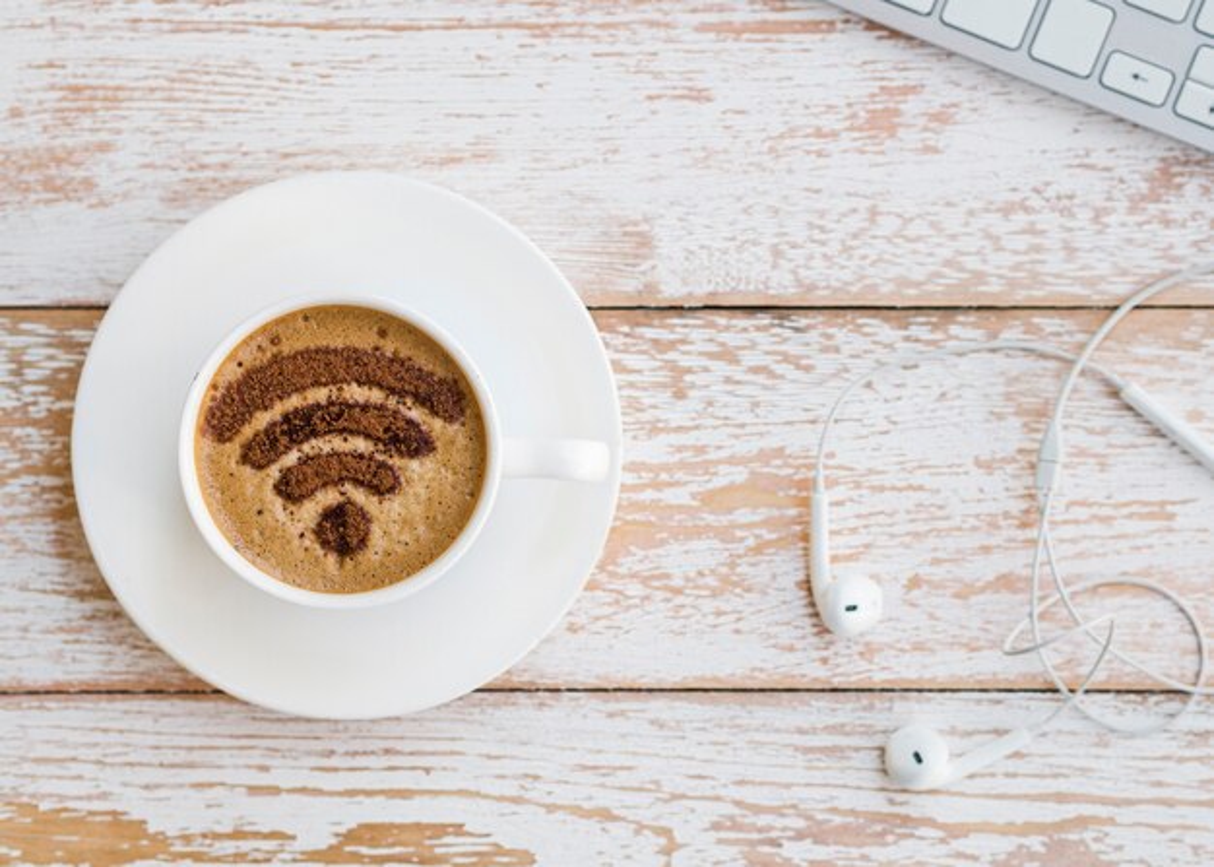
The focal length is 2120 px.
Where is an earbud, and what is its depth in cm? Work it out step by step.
Location: (842, 592)
Opposite edges: (815, 485), (858, 633)
Size in pixels = √((858 - 815)² + (633 - 485)²) = 154 px
Real size ≈ 4.1 cm
Distance = focal length · real size / size in pixels = 2120 · 4.1 / 154 = 56.4 cm
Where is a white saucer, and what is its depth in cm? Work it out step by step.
Location: (421, 278)
Opposite edges: (297, 712), (386, 177)
Size in pixels = √((386 - 297)² + (712 - 177)²) = 542 px
Real size ≈ 13.9 cm
Distance = focal length · real size / size in pixels = 2120 · 13.9 / 542 = 54.4 cm
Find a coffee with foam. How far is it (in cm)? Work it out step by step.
Location: (342, 449)
Opposite edges: (206, 390), (474, 507)
Size in pixels = √((474 - 206)² + (507 - 390)²) = 292 px
Real size ≈ 7.3 cm
Distance = focal length · real size / size in pixels = 2120 · 7.3 / 292 = 53.0 cm
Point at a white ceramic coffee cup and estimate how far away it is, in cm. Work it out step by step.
Location: (495, 462)
Opposite edges: (177, 458), (607, 462)
Size in pixels = √((607 - 177)² + (462 - 458)²) = 430 px
Real size ≈ 10.4 cm
Distance = focal length · real size / size in pixels = 2120 · 10.4 / 430 = 51.3 cm
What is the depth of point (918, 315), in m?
0.57
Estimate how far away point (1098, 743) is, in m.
0.57
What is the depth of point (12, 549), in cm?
56.6
